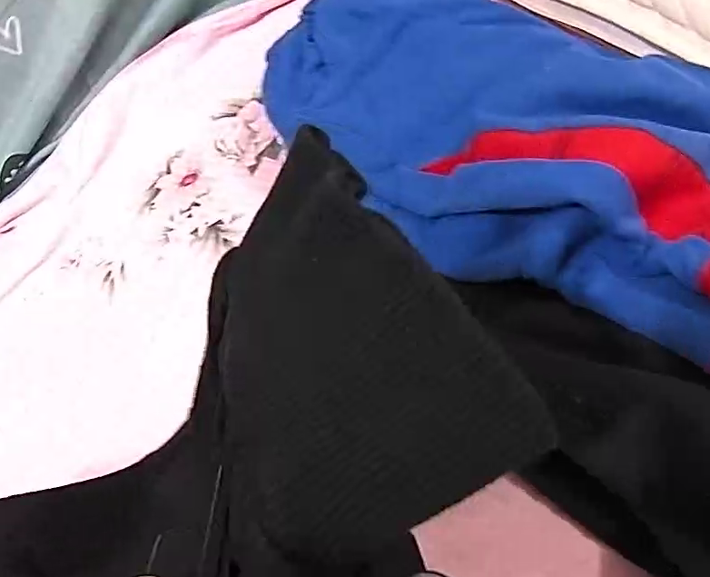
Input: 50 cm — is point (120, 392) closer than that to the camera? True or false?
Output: true
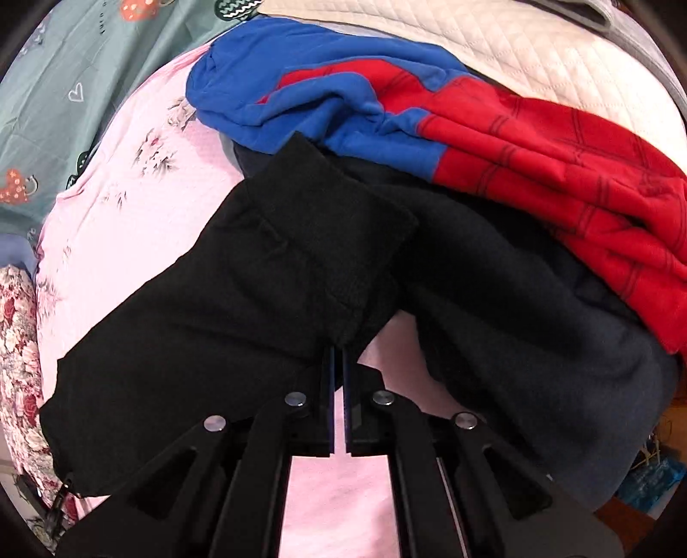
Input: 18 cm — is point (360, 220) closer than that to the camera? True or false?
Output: true
